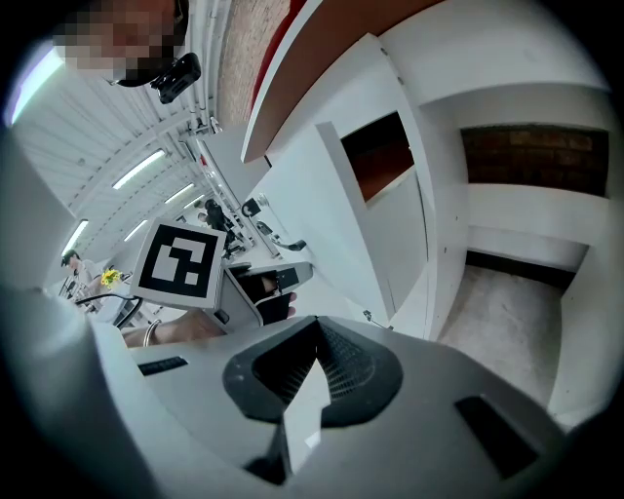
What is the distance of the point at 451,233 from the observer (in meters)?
0.149

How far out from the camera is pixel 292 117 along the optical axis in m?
0.185

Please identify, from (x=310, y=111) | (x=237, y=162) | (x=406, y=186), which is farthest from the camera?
(x=237, y=162)

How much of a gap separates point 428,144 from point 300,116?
17.2cm

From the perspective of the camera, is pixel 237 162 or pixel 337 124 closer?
pixel 337 124

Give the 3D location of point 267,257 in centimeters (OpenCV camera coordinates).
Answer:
(-60.9, 15.5, 184.3)

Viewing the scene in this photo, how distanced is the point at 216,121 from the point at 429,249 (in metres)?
1.977

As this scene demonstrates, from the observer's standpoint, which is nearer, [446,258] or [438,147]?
[438,147]

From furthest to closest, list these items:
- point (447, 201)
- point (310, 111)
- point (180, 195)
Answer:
point (180, 195), point (310, 111), point (447, 201)

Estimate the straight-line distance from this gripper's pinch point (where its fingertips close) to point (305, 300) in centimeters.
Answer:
84.6

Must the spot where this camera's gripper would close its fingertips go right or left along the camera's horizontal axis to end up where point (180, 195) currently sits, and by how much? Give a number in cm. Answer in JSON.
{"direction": "left", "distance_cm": 462.3}

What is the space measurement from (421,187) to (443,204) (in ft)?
0.123

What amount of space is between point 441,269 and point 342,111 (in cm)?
22.3

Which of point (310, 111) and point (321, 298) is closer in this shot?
point (310, 111)

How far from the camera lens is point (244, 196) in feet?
4.573

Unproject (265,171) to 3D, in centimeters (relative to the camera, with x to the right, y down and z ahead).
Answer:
(-53.1, -80.8, 144.9)

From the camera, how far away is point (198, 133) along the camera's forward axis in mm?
2000

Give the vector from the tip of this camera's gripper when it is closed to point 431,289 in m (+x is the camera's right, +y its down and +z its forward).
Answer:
(0.173, 0.010, 0.067)

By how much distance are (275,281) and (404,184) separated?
173mm

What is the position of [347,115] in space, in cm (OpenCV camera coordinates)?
(3.5, -13.9, 12.5)

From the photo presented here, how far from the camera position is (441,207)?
122 mm

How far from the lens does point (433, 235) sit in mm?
132

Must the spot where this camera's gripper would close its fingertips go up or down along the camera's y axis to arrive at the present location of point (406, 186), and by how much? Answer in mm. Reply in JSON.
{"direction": "up", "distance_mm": 101}

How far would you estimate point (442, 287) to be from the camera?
0.177 m

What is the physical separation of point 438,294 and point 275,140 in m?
0.399

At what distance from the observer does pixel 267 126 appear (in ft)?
0.626

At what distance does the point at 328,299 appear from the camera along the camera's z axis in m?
0.822
